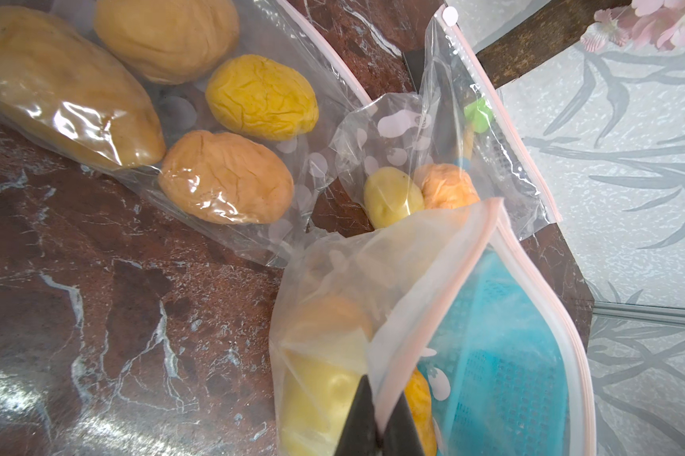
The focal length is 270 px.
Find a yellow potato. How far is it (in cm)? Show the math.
Position in the image: (393, 199)
Edge pixels: (364, 206), (413, 183)
Size in pixels = sqrt((413 - 364)^2 + (206 - 183)^2) = 54 px
True size ≈ 5.4 cm
Depth = focal length * true size / size in pixels = 270 * 5.4 / 54 = 27.0 cm
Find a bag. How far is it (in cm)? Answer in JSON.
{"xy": [115, 131], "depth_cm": 15.1}
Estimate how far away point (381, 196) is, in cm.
26.2
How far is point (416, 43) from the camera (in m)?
0.398
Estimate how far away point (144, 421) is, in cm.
19.2
